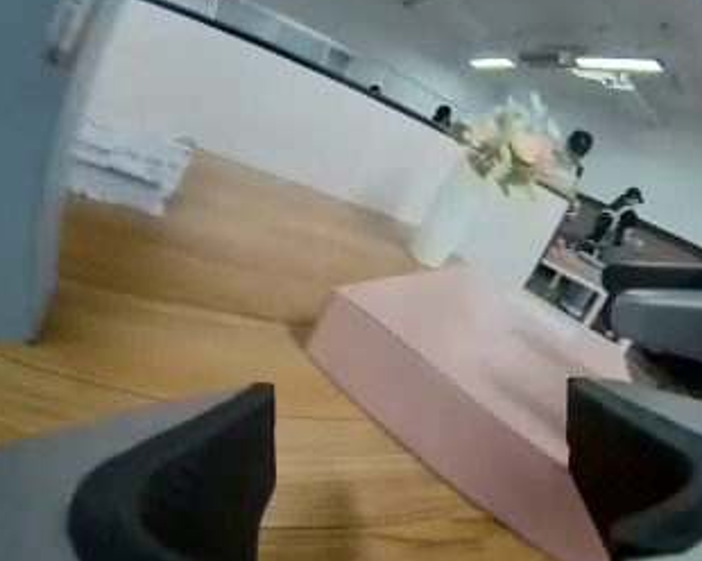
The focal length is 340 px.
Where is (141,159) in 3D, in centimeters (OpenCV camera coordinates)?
(-23.6, -12.3, 34.3)

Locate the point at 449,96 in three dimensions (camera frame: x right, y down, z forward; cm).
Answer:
(174.8, -340.1, 547.8)

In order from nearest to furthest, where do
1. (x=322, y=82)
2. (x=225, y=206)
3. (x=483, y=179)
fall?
1. (x=225, y=206)
2. (x=483, y=179)
3. (x=322, y=82)

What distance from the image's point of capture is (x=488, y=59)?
15.425ft

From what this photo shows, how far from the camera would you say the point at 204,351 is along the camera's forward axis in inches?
8.69

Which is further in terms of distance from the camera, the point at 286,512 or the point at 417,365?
the point at 417,365

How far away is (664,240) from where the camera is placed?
3.042m

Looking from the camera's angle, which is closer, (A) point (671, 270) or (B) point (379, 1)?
(A) point (671, 270)

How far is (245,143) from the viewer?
62.0cm

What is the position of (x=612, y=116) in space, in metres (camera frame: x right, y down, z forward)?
(3.982, -2.437, 3.837)

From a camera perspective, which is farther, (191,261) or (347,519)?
(191,261)

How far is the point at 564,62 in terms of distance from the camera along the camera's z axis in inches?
127.82

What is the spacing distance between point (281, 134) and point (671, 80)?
481.6 centimetres

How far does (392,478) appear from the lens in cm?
18.7

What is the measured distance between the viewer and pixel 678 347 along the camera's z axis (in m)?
0.124

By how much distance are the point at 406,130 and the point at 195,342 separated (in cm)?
61.7

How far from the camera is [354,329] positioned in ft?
0.743

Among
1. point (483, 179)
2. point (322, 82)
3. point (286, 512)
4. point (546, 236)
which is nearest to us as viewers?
point (286, 512)

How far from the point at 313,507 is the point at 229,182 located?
0.473m

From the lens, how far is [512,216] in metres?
0.861

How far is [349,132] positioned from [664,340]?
0.643 meters

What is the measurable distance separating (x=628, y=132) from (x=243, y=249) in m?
5.650

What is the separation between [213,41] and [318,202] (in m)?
0.351
